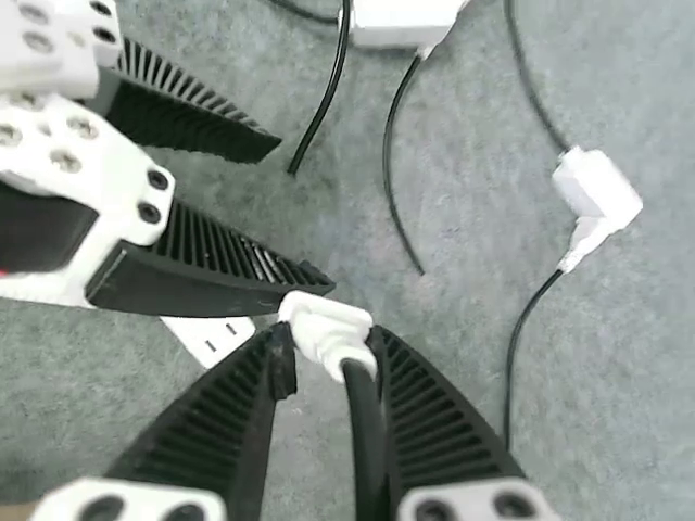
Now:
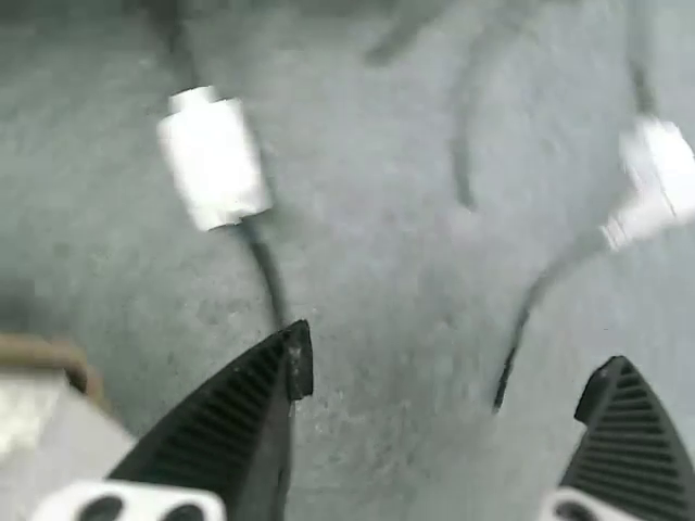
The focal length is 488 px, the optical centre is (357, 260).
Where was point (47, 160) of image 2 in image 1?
[18, 332]
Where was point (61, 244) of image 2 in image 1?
[44, 406]
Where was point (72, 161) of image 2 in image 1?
[41, 327]
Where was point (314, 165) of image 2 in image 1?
hidden
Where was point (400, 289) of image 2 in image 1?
hidden
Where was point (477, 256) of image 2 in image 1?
[443, 316]
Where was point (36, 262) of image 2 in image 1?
[24, 428]
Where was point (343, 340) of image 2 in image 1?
[334, 429]
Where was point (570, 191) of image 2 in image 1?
[514, 234]
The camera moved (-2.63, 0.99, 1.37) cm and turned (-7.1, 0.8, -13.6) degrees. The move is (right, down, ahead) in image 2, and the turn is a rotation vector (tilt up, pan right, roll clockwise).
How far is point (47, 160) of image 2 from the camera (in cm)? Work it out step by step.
Same point in image 1: (18, 332)
Lens distortion: small
Corrected for the turn = (18, 332) rotated by (7.1, -0.8, 13.6) degrees = (8, 189)
Parallax in x = 8 - 47 = -39 px
Pixels from centre = 8 - 357 = -349 px
Depth = (focal length * move right - pixels from centre * move ahead) / parallax = (488 * (-2.63) - (-349) * 1.37) / (-39) = (-1283.44 - (-478.13)) / (-39) = -805.31 / (-39) = 20.6 cm
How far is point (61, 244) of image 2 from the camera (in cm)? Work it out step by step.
Same point in image 1: (44, 406)
Lens distortion: small
Corrected for the turn = (44, 406) rotated by (7.1, -0.8, 13.6) degrees = (22, 267)
Parallax in x = 22 - 61 = -39 px
Pixels from centre = 22 - 357 = -335 px
Depth = (focal length * move right - pixels from centre * move ahead) / parallax = (488 * (-2.63) - (-335) * 1.37) / (-39) = (-1283.44 - (-458.95)) / (-39) = -824.49 / (-39) = 21.1 cm
